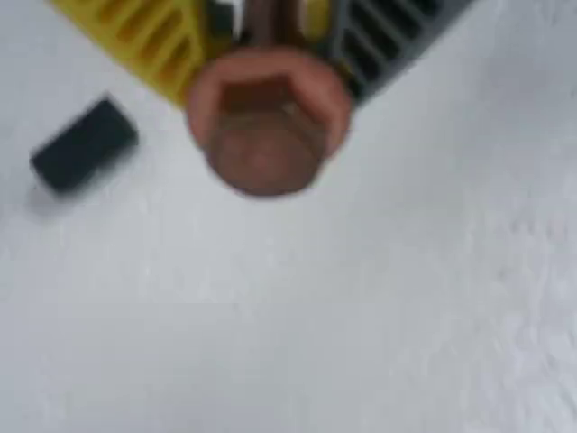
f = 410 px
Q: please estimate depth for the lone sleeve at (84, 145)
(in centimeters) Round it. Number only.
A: 26
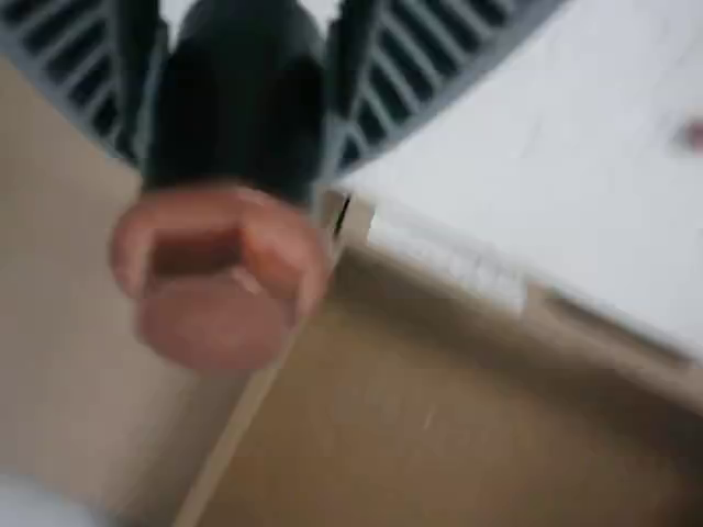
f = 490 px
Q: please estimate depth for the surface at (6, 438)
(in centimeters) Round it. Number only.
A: 27
